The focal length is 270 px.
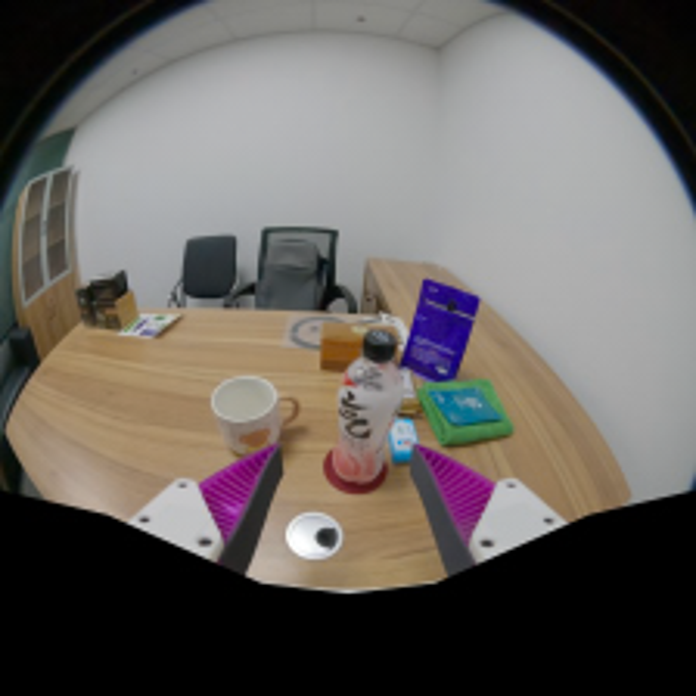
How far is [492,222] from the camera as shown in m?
0.959

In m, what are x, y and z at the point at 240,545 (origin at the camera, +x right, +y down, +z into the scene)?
(-0.039, 0.072, 0.072)

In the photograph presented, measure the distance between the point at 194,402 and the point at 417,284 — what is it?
38.17 inches

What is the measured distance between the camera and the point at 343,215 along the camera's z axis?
1.596 metres

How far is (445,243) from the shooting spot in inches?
56.37

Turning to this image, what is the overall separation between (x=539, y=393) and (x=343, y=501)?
0.523 m

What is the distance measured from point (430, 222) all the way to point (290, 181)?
0.949 metres

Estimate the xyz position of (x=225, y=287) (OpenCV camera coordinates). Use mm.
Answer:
(-745, -361, 1502)

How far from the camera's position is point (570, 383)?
1.895 feet

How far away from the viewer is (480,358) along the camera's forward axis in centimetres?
64.1

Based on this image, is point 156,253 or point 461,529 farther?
point 156,253

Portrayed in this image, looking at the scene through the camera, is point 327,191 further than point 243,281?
No

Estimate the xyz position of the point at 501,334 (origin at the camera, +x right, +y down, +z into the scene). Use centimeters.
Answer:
(50.0, -4.3, 78.7)

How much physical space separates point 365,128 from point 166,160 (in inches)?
55.20

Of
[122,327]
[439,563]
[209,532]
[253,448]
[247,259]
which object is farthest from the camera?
[247,259]

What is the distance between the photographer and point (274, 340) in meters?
0.638

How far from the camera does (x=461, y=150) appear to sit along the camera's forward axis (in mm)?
1106

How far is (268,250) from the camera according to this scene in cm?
129.1

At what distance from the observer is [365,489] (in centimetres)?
32.5

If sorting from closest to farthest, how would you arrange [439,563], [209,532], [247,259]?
1. [209,532]
2. [439,563]
3. [247,259]

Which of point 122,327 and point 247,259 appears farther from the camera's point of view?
point 247,259

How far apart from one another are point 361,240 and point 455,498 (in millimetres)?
1765

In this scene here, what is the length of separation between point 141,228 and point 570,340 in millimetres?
2505
